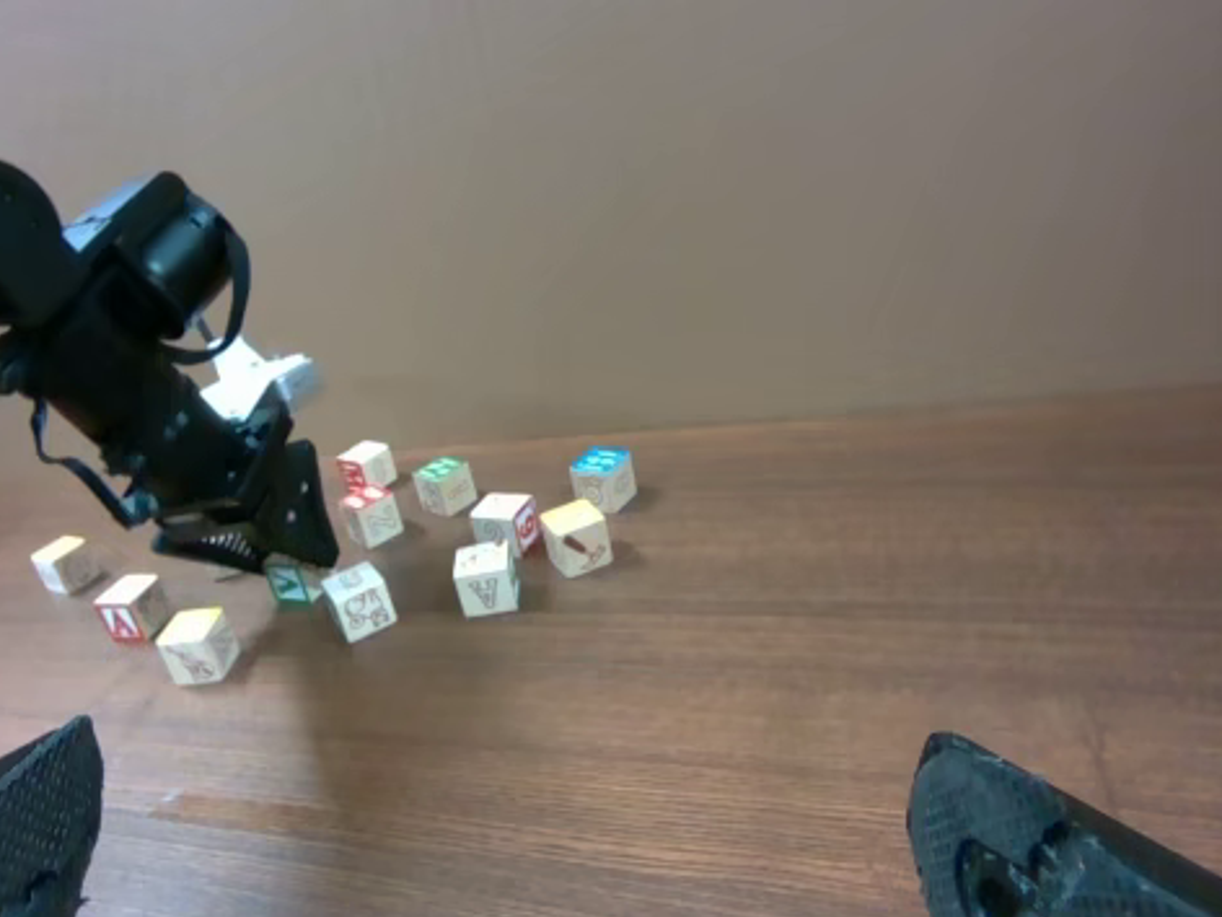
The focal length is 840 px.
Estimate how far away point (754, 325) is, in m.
0.576
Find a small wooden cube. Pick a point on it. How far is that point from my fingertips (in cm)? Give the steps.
Where the fingertips would meet: pixel (505, 772), depth ≈ 9.5 cm
Small wooden cube: pixel (576, 521), depth ≈ 47.1 cm
Forward = object depth − fingertip depth = 47.1 − 9.5 = 37.6 cm
Right of the fingertips ≈ 3.9 cm
Down from the fingertips ≈ -0.2 cm
Total distance = √(forward² + right² + down²) = √(37.6² + 3.9² + (-0.2)²) = 37.8 cm
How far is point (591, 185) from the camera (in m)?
0.565
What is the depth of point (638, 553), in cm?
48.0
